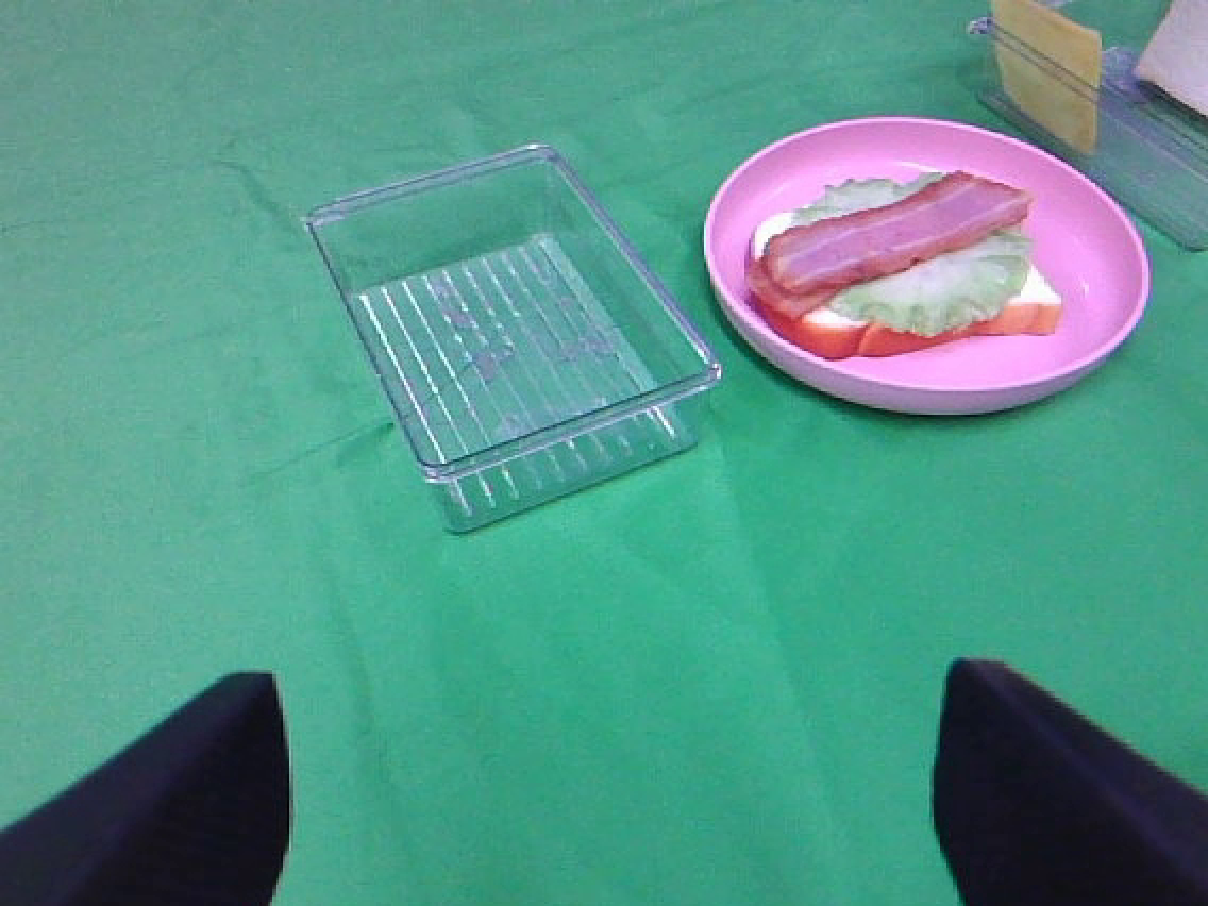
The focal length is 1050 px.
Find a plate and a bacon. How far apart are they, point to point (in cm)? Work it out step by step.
Plate: at (1087, 245), depth ~ 53.7 cm
Bacon: at (809, 264), depth ~ 50.1 cm
Difference across the image ~ 14.8 cm
Depth difference = 53.7 - 50.1 = 3.6 cm
Total distance = sqrt(difference across the image**2 + depth difference**2) = sqrt(14.8**2 + 3.6**2) = 15.2 cm
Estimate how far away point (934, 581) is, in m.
0.42
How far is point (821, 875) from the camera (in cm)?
35.0
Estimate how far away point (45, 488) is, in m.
0.47
